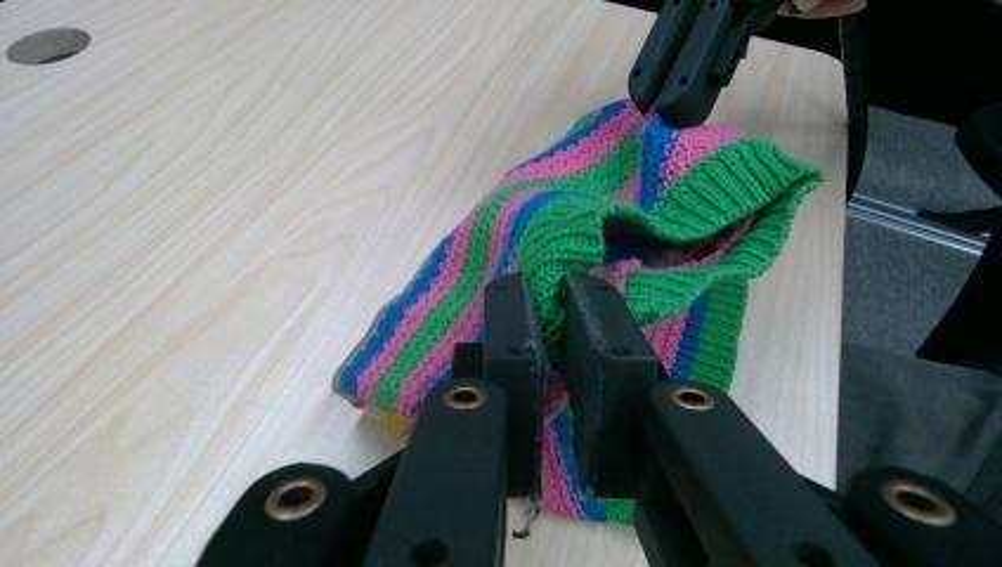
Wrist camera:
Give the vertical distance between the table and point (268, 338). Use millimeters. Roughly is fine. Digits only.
0

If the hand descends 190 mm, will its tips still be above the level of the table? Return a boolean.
false

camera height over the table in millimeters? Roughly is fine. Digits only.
195

